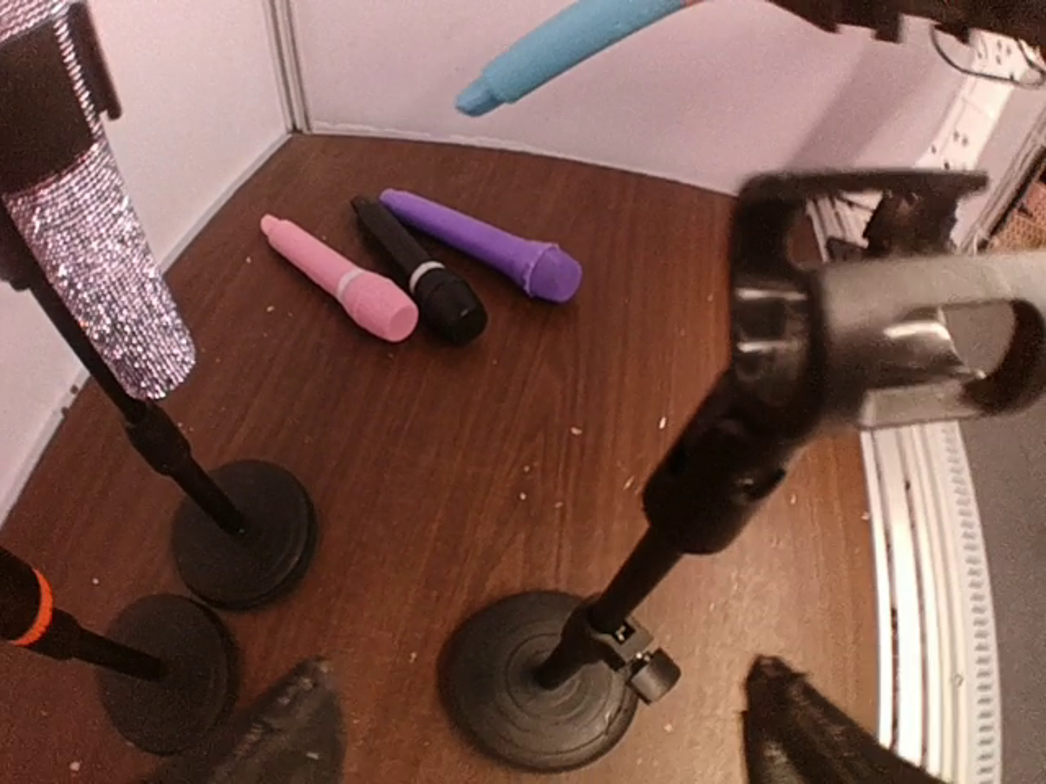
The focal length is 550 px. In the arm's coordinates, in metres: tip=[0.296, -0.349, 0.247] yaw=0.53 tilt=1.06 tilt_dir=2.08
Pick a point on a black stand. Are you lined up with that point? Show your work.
Black stand: pixel (245, 523)
Where the gripper would land if it went straight down: (527, 738)
Gap right in the picture ≈ -0.190 m
Gap up in the picture ≈ 0.117 m
Picture right, in the arm's axes = (cos(yaw), sin(yaw)) = (cos(0.53), sin(0.53)) = (0.863, 0.506)
Picture up, in the arm's axes = (-sin(yaw), cos(yaw)) = (-0.506, 0.863)
Move = gap right * picture right + gap up * picture up = -0.190 * (0.863, 0.506) + 0.117 * (-0.506, 0.863) = (-0.223, 0.005) m
Target = tip + move = (0.296, -0.349) + (-0.223, 0.005) = (0.073, -0.344) m
Distance to move = sqrt((-0.223)^2 + 0.005^2) = 0.223 m
Lined up (within 0.02 m)? 0.223 >= 0.02, so no
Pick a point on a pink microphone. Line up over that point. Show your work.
Pink microphone: pixel (376, 302)
Where the gripper would land if it went straight down: (527, 738)
Gap right in the picture ≈ -0.126 m
Gap up in the picture ≈ 0.301 m
Picture right, in the arm's axes = (cos(yaw), sin(yaw)) = (cos(0.53), sin(0.53)) = (0.863, 0.506)
Picture up, in the arm's axes = (-sin(yaw), cos(yaw)) = (-0.506, 0.863)
Move = gap right * picture right + gap up * picture up = -0.126 * (0.863, 0.506) + 0.301 * (-0.506, 0.863) = (-0.261, 0.196) m
Target = tip + move = (0.296, -0.349) + (-0.261, 0.196) = (0.035, -0.153) m
Distance to move = sqrt((-0.261)^2 + 0.196^2) = 0.326 m
Already lined up (within 0.02 m)? 0.326 >= 0.02, so no
